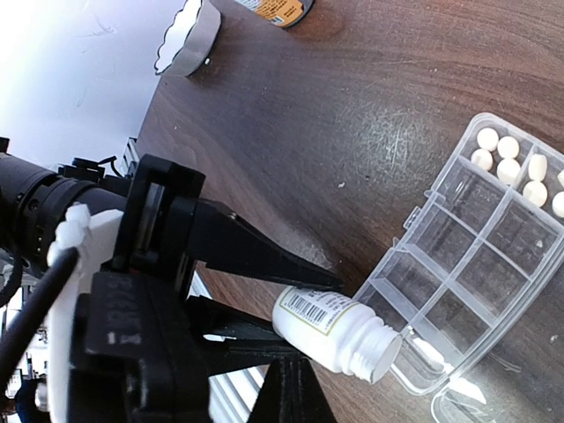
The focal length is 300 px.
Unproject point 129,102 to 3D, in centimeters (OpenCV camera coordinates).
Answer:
(-33.8, -23.1, 55.8)

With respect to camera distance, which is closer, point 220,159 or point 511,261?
point 511,261

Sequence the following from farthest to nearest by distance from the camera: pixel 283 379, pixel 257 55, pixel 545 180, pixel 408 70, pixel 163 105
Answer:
pixel 163 105 > pixel 257 55 > pixel 408 70 > pixel 545 180 > pixel 283 379

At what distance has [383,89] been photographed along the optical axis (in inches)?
6.82

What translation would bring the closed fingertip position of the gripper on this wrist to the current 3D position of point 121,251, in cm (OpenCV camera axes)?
(-6.4, -3.8, 0.9)

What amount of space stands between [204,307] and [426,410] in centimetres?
13.6

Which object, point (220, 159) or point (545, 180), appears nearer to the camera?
point (545, 180)

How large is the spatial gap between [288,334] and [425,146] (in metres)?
0.120

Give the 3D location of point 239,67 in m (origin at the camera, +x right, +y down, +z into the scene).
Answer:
(-0.052, -0.157, 0.304)

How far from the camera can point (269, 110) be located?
9.94 inches

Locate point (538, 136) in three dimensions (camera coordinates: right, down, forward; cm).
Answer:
(12.1, -3.5, 10.5)

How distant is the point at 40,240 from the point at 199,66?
0.353 meters

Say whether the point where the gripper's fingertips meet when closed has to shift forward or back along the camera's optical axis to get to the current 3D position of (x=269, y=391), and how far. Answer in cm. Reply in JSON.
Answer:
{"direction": "back", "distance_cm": 2.3}

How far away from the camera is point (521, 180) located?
10.8cm

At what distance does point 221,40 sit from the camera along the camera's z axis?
1.158ft

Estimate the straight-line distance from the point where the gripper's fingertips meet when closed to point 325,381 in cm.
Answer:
10.0

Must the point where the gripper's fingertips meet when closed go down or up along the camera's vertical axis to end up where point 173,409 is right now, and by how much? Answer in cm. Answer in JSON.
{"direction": "up", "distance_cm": 2.6}

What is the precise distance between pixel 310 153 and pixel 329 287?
0.107 metres

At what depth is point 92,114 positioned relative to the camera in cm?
52.5

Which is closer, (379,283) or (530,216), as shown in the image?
(530,216)

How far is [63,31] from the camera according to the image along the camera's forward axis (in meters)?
0.405

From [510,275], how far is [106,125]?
2.303 feet

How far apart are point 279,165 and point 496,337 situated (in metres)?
0.188

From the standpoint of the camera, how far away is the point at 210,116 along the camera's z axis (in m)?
0.331

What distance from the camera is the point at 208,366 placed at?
11.3 cm

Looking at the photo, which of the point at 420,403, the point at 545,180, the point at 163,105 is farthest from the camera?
the point at 163,105

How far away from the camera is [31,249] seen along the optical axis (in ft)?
0.344
